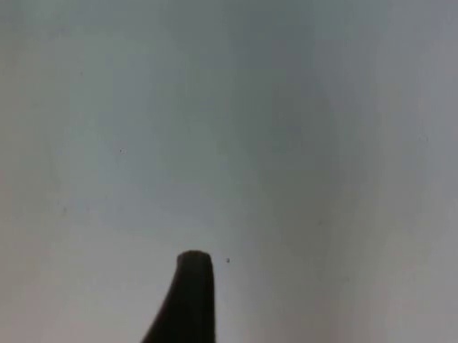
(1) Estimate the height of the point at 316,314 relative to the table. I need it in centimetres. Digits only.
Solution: 0.0
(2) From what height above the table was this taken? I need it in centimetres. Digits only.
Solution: 36.8
